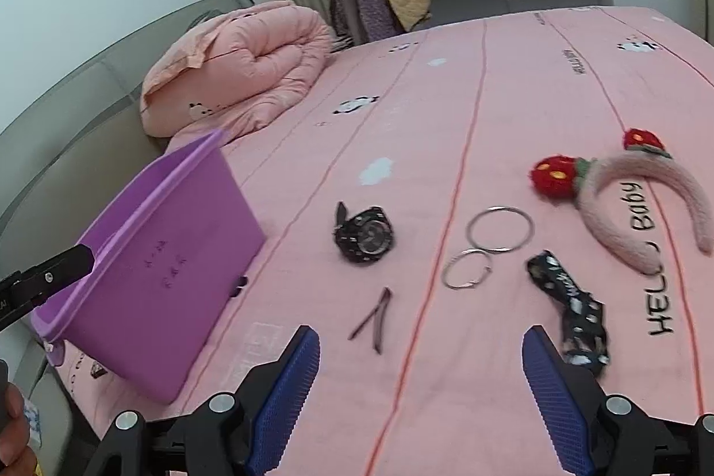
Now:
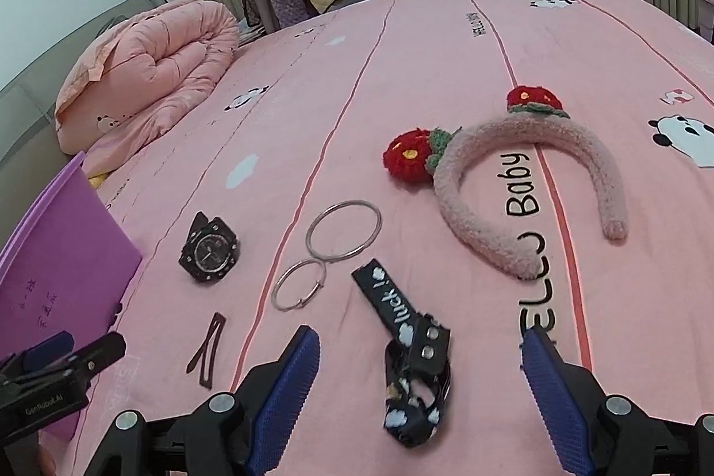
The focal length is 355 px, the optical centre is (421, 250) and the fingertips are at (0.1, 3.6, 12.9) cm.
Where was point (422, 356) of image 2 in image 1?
[588, 320]
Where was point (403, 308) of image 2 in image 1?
[572, 286]
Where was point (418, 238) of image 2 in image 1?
[567, 240]
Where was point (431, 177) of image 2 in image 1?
[576, 194]
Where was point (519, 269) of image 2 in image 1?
[647, 266]
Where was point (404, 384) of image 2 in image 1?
[577, 340]
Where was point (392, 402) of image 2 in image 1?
[571, 351]
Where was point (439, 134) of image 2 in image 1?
[581, 161]
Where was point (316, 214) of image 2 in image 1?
[471, 215]
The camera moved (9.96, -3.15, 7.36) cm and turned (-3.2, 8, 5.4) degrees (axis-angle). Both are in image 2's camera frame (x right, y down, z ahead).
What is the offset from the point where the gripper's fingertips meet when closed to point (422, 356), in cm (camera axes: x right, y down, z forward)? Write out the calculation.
Same point in image 1: (588, 320)
Lens distortion: too large to triangulate
Depth ≈ 20.0 cm
Right of the camera = (x − centre x) × depth ÷ focal length = (422 − 421) × 20.0 ÷ 355 = 0.1 cm
Down from the camera = (y − centre y) × depth ÷ focal length = (356 − 250) × 20.0 ÷ 355 = 6.0 cm
From the fingertips = (right, down, depth) − fingertips = (0.1, 6.0, 20.0) − (0.1, 3.6, 12.9) = (0.0, 2.4, 7.1) cm
Would closing now pinch that exact spot? no
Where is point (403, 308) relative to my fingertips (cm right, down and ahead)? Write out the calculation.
Same point in image 1: (572, 286)
Lens distortion: too large to triangulate
Depth ≈ 21.8 cm
Right of the camera = (x − centre x) × depth ÷ focal length = (403 − 421) × 21.8 ÷ 355 = -1.1 cm
Down from the camera = (y − centre y) × depth ÷ focal length = (308 − 250) × 21.8 ÷ 355 = 3.6 cm
From the fingertips = (right, down, depth) − fingertips = (-1.1, 3.6, 21.8) − (0.1, 3.6, 12.9) = (-1.2, 0.0, 8.9) cm
Would closing now pinch that exact spot? no
